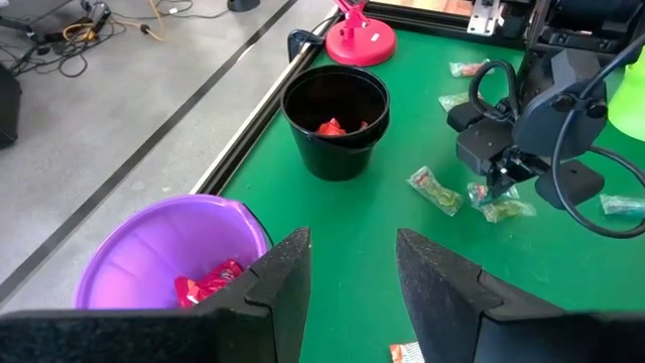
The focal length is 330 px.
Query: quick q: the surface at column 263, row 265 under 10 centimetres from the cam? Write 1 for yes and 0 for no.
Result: 1
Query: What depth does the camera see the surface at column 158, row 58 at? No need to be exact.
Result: 222 centimetres
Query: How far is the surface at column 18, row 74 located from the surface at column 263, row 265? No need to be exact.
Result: 303 centimetres
